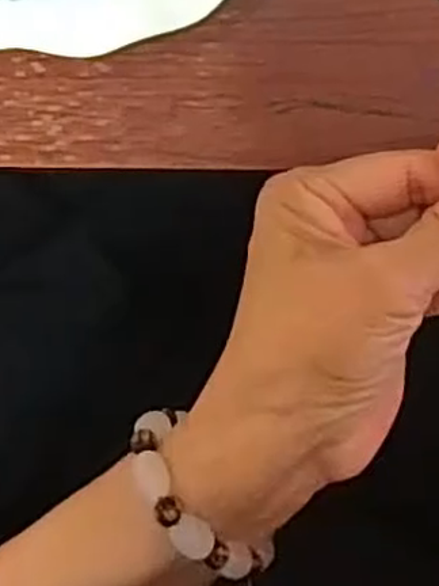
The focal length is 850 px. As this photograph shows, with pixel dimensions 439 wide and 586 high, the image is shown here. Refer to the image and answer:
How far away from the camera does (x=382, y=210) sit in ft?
0.891

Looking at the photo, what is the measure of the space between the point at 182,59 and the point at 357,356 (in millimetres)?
170

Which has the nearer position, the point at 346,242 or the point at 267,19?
the point at 346,242

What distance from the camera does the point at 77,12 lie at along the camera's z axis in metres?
0.334

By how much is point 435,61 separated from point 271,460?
0.605 ft

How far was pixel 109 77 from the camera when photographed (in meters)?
0.351

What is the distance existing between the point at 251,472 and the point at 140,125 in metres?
0.161

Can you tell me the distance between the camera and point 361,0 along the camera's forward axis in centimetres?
34.4

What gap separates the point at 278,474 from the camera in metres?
0.256

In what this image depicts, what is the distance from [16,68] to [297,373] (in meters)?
0.196

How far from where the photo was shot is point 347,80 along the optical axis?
0.345 m

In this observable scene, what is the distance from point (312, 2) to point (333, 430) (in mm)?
187

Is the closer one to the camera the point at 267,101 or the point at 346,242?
the point at 346,242

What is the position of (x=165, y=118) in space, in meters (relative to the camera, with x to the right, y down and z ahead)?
(-0.023, -0.074, 0.351)

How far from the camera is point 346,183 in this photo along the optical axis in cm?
27.0

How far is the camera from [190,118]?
35.1 cm

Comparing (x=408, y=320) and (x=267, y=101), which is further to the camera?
(x=267, y=101)

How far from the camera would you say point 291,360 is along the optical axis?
0.241m

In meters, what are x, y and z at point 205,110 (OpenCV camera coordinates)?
(-0.006, -0.077, 0.350)

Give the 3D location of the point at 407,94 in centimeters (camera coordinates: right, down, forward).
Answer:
(7.9, -8.3, 34.4)

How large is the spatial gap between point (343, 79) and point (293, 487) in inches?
6.68
